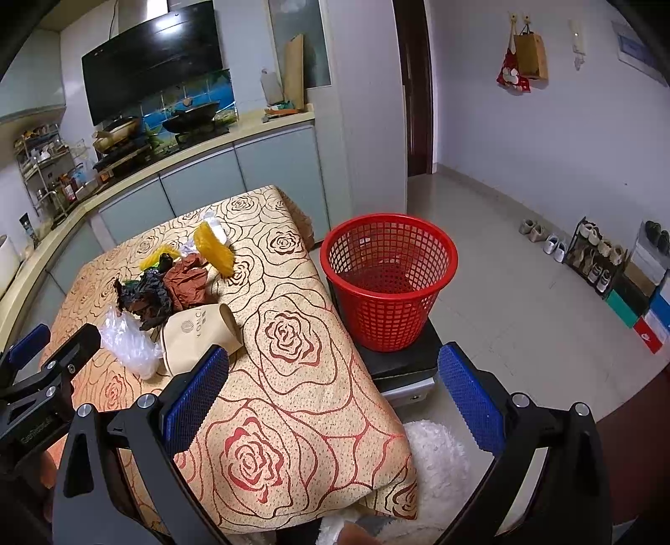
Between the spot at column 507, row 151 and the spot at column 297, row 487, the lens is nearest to the spot at column 297, row 487.
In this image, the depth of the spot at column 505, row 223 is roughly 1.533 m.
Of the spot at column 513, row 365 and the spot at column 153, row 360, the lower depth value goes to the spot at column 153, row 360.
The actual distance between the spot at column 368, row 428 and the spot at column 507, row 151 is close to 2.095 m.
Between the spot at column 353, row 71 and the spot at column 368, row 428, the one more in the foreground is the spot at column 368, row 428.
